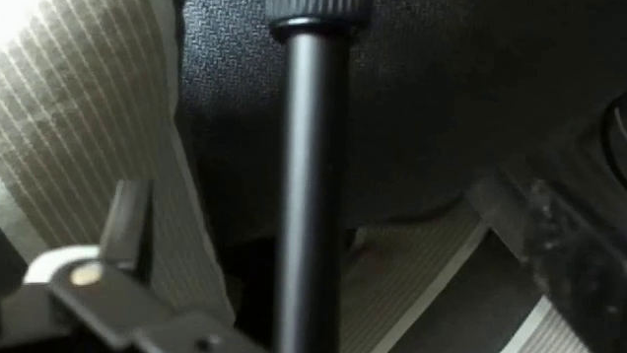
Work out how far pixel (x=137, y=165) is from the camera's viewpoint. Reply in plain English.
Pixel (x=137, y=165) is at a depth of 0.289 m.
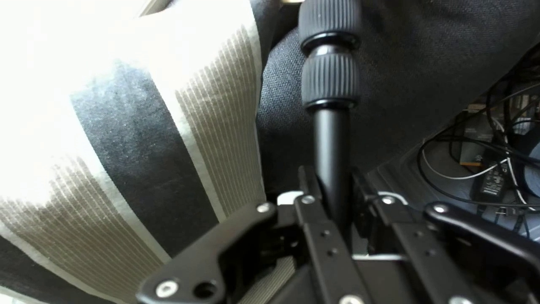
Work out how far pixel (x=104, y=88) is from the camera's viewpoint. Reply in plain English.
Pixel (x=104, y=88) is at a depth of 0.251 m.
